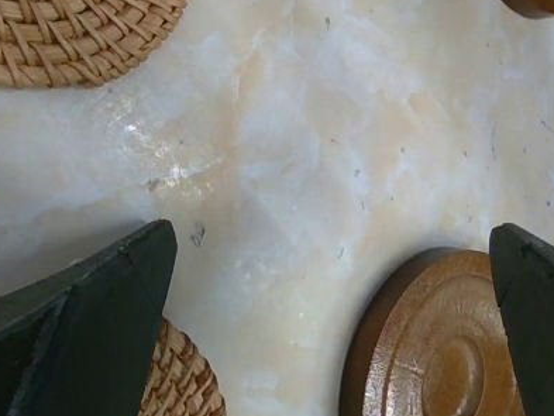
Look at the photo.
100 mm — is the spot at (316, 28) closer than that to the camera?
no
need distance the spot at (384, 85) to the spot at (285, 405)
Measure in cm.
11.9
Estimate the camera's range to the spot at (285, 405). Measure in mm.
184
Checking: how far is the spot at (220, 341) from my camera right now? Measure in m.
0.170
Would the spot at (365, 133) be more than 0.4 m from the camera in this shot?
no
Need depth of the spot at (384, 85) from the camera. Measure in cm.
20.5
